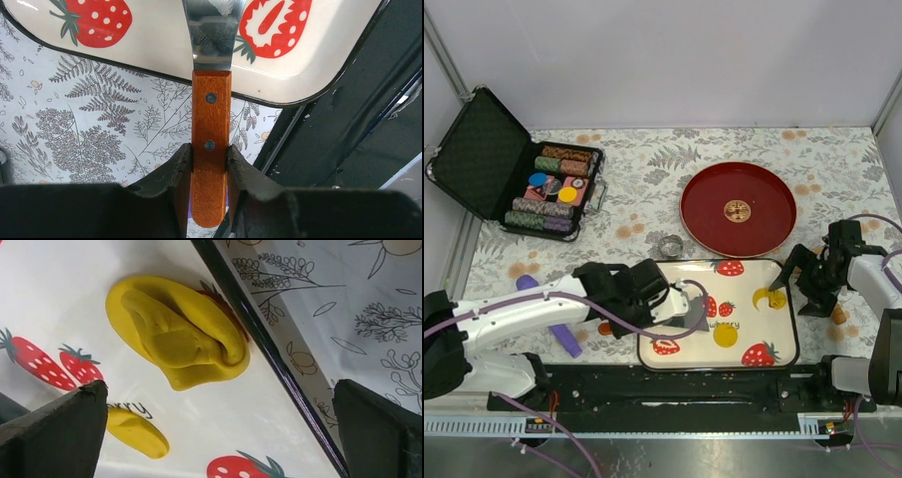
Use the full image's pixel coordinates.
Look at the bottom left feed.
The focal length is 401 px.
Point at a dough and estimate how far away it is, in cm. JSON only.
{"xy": [183, 332], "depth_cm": 15.2}
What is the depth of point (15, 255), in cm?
19.2
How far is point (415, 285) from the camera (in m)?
0.121
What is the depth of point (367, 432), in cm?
11.5
